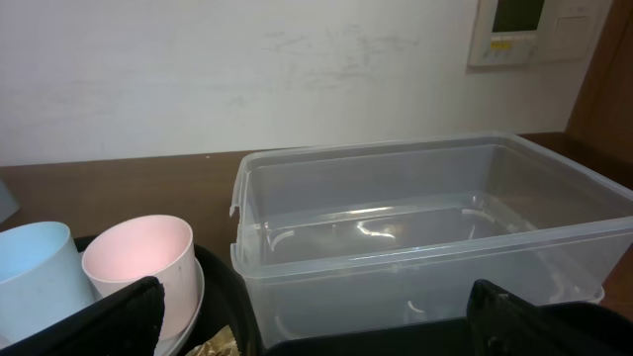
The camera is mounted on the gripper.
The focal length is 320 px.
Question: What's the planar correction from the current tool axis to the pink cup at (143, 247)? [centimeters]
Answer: 14.8 cm left and 9.9 cm down

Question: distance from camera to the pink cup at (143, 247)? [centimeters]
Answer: About 27.6 cm

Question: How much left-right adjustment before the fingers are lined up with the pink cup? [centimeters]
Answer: 14.8 cm left

